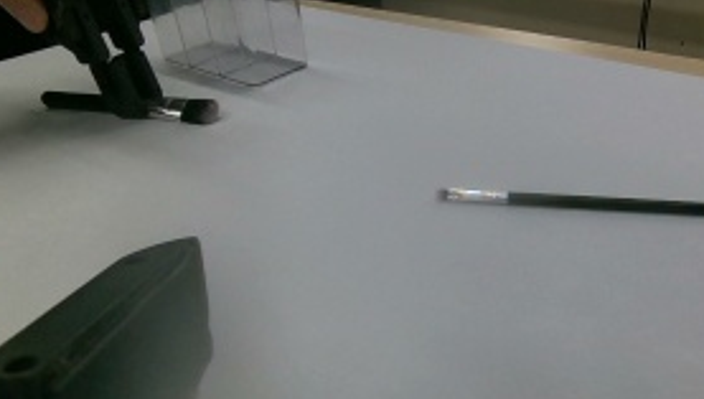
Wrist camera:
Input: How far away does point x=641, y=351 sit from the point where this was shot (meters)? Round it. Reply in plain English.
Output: That's 0.19m.
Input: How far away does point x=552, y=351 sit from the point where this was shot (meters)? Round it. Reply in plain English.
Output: That's 0.19m.
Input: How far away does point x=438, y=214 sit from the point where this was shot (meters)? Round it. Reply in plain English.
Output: That's 0.27m.
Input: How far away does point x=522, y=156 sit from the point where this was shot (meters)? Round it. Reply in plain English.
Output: That's 0.31m.
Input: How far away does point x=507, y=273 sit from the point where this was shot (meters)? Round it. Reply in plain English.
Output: That's 0.23m.
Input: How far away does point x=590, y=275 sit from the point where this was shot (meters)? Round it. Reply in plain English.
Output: That's 0.22m.
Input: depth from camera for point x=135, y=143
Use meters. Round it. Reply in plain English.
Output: Roughly 0.37m.
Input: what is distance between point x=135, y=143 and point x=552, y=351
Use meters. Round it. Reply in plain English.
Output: Around 0.29m.
